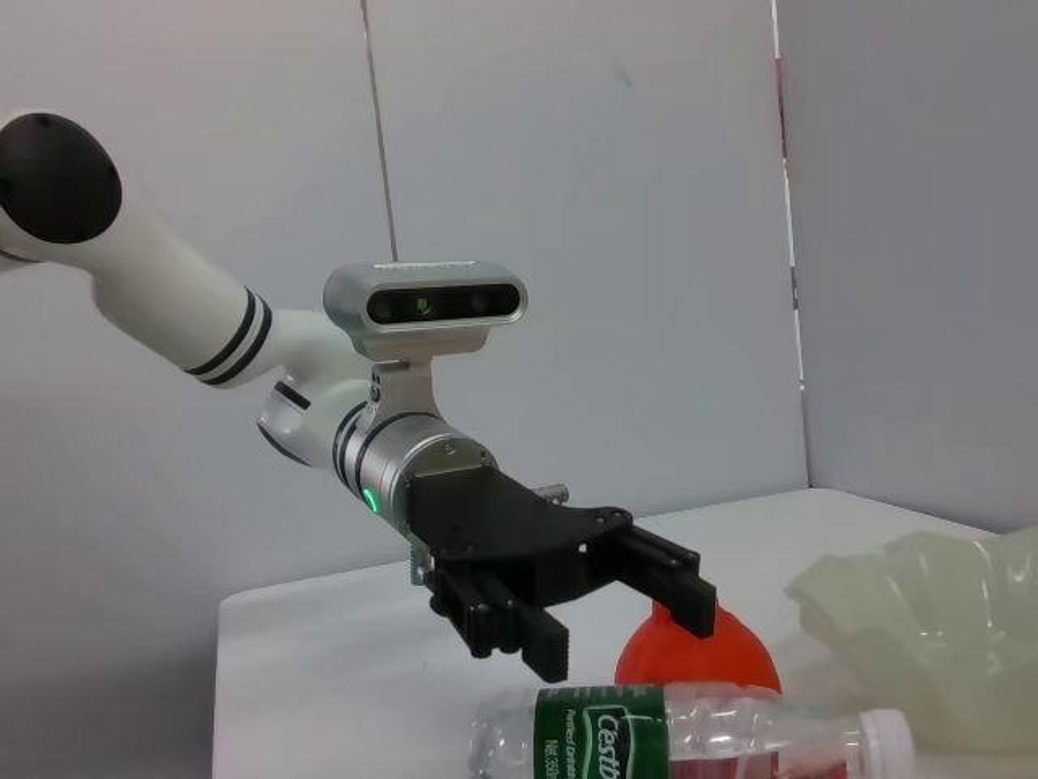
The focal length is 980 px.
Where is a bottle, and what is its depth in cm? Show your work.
Position in the image: (675, 731)
Edges: (474, 731), (909, 731)
Apparent span = 909 - 474 = 435 px
Physical span ~ 17.3 cm
Distance = focal length * physical span / apparent span = 980 * 17.3 / 435 = 39.0 cm
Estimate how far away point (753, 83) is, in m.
0.976
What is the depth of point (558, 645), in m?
0.357
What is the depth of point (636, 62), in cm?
93.6
